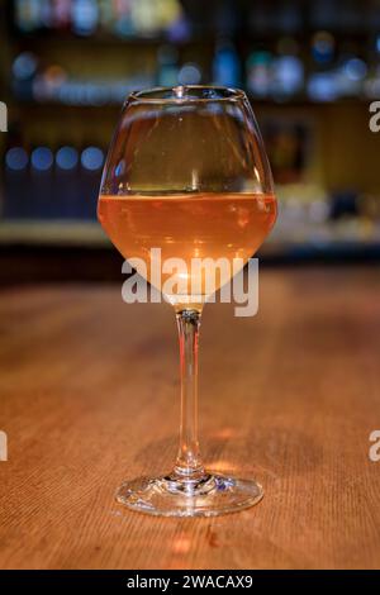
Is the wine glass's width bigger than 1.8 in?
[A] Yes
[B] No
[A]

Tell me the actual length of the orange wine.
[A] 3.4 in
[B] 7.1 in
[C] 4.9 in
[A]

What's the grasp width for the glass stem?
0.3 in

